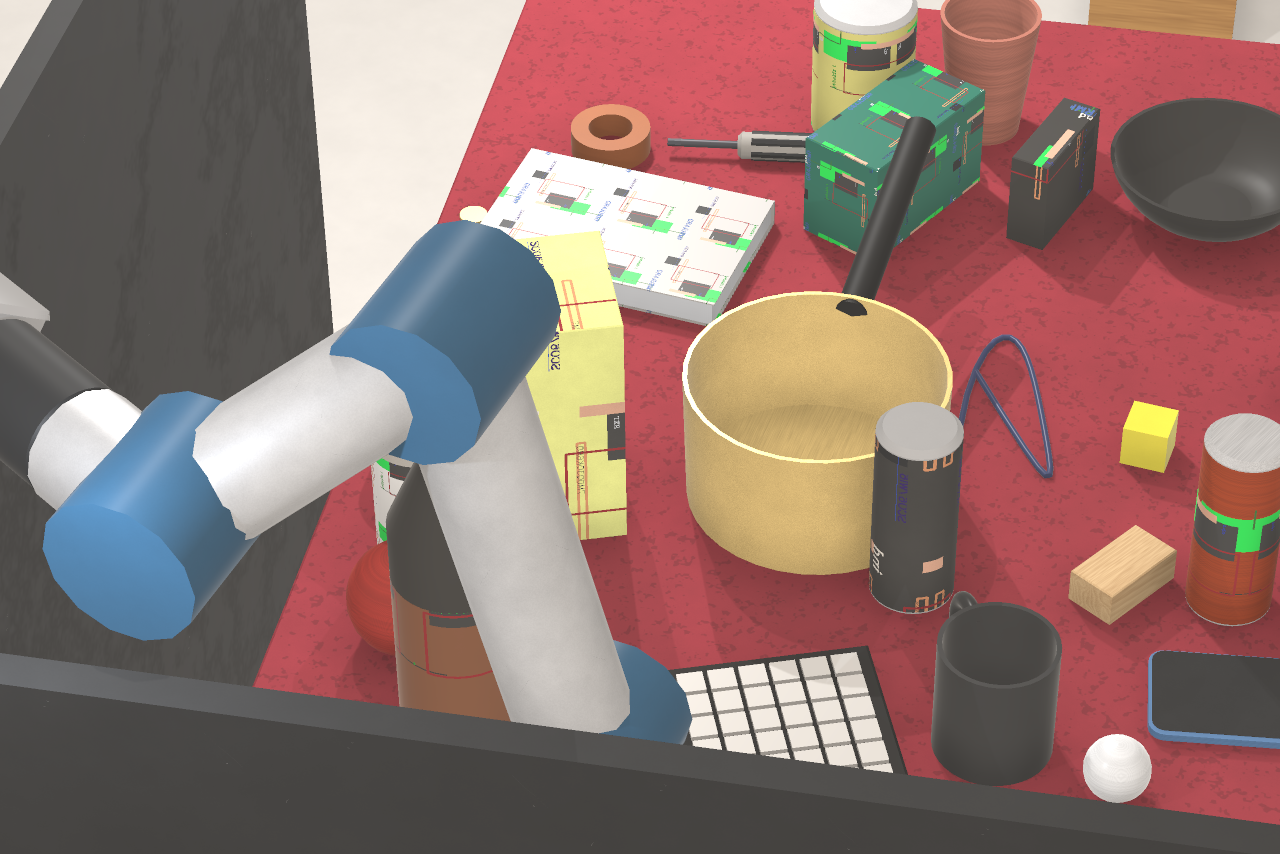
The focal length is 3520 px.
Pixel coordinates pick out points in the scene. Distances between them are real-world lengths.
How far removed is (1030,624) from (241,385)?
2.942 feet

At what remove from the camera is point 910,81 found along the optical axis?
2.481 metres

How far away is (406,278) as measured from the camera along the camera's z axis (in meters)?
1.720

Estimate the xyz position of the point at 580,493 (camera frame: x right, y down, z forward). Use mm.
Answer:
(-37, 42, 2210)

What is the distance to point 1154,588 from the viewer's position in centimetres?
219.1

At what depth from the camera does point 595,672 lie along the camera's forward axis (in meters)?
1.829

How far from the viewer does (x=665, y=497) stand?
7.436 ft

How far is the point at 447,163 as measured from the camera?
3.822 m

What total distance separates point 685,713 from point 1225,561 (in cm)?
41.2

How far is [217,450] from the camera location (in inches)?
66.90

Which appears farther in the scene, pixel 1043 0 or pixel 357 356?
pixel 1043 0

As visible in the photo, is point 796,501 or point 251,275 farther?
point 251,275

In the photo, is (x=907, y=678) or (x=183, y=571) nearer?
(x=183, y=571)

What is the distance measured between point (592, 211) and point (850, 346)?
0.263 m

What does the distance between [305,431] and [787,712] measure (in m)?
0.493

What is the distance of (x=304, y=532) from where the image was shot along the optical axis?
118.99 inches

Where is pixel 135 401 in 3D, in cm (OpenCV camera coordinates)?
(-35.8, -1.8, 249.5)

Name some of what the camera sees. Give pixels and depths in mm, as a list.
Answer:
- coin [473, 214]: 2497 mm
- bowl [1202, 167]: 2522 mm
